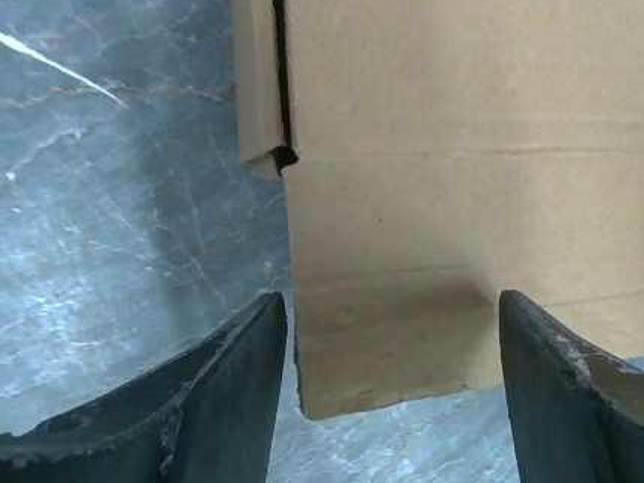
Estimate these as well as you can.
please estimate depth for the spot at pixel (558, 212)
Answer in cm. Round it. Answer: 15 cm, roughly.
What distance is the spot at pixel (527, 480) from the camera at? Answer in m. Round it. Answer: The spot at pixel (527, 480) sits about 0.11 m away.
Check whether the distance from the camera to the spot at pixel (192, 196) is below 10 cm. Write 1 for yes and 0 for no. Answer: 0
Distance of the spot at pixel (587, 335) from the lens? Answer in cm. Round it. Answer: I'd say 16 cm.
